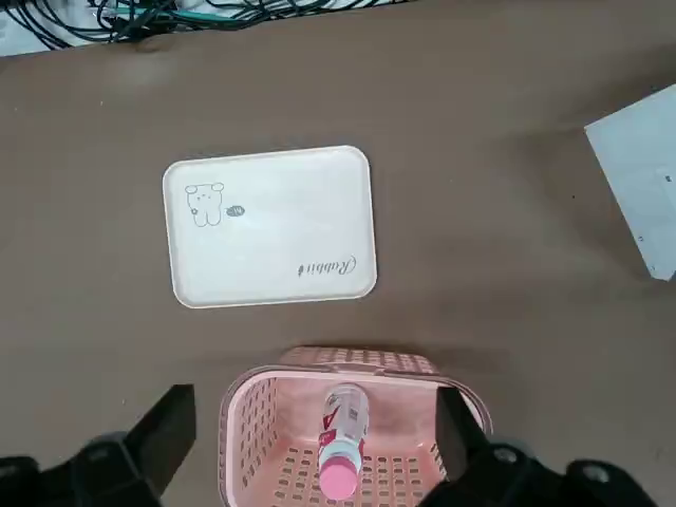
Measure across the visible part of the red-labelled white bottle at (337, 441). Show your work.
Real size ≈ 5.1 cm
Endpoints: (319, 438), (363, 445)
Size in pixels = √((363 − 319)² + (445 − 438)²) = 45 px
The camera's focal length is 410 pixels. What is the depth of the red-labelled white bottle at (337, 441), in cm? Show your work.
Distance from the camera = focal length × real size ÷ size in pixels = 410 × 5.1 ÷ 45 = 46.5 cm
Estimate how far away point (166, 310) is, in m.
0.633
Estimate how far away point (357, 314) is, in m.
0.613
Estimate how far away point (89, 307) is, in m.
0.642
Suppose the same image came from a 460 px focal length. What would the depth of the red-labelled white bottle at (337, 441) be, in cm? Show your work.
Distance from the camera = focal length × real size ÷ size in pixels = 460 × 5.1 ÷ 45 = 52.1 cm
